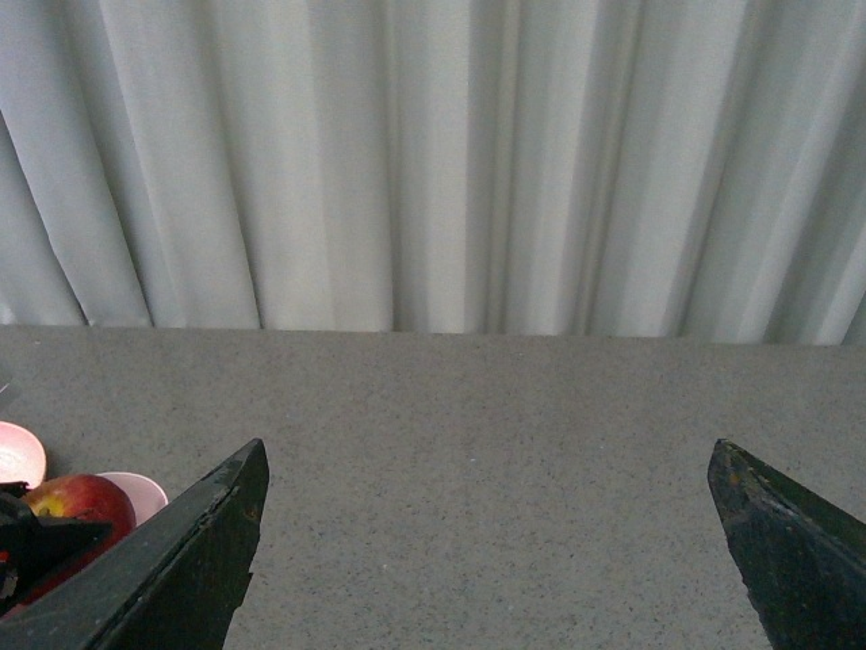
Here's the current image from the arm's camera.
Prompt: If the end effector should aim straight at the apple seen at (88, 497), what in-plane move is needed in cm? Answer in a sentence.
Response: Getting the TCP in line with the apple seen at (88, 497) takes 22.7cm left and 19.0cm down.

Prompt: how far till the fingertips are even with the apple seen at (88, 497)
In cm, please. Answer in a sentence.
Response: Only counting the approach direction, the apple seen at (88, 497) is forward of the fingertip plane by 16.3cm.

